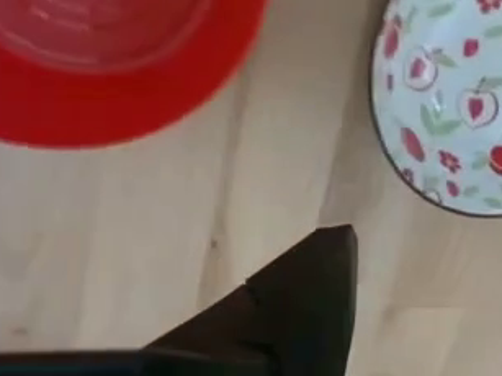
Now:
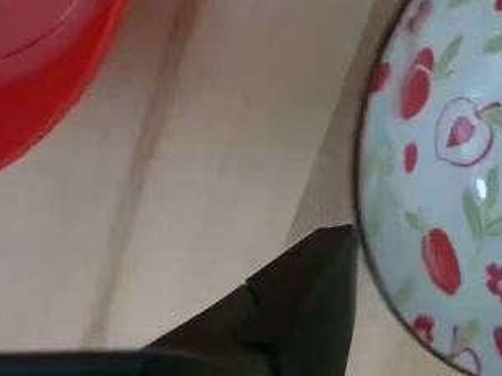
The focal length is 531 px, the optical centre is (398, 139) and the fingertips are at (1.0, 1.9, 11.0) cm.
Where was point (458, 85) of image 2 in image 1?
[415, 38]
